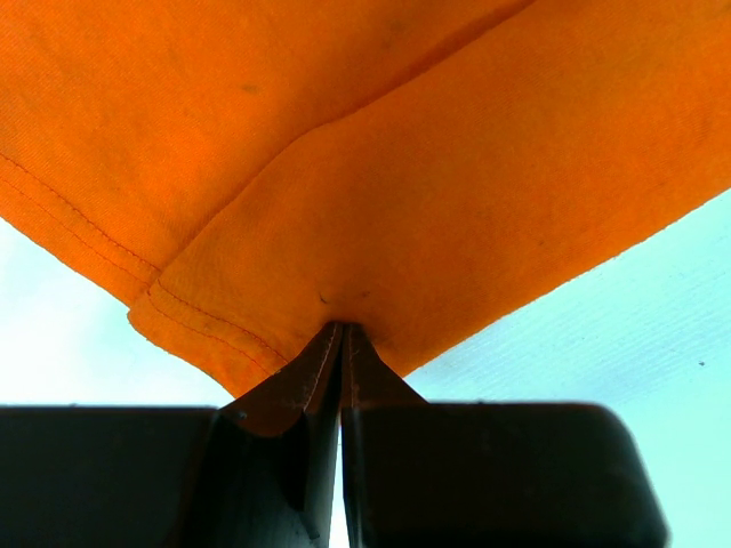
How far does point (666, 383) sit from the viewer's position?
154mm

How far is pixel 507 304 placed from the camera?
127mm

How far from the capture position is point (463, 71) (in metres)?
0.098

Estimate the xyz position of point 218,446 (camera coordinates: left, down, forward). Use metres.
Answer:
(0.011, 0.012, 0.033)

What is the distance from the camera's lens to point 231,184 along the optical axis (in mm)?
122

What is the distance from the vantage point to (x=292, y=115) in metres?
0.110

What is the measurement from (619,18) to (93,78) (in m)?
0.120

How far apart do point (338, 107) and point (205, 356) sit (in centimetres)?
8.9

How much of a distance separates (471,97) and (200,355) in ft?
0.363

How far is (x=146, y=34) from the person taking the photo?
10.2 centimetres

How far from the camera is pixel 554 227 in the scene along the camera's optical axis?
114mm

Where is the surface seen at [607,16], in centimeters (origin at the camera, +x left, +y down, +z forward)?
(-5.0, -5.3, 8.9)

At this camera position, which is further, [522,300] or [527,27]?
[522,300]

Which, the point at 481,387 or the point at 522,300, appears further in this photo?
the point at 481,387

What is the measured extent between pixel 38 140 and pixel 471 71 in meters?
0.113

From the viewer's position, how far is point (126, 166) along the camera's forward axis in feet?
0.397

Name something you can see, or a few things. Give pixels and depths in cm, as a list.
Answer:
- cloth (343, 228): 11.9 cm

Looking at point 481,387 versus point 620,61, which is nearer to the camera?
point 620,61
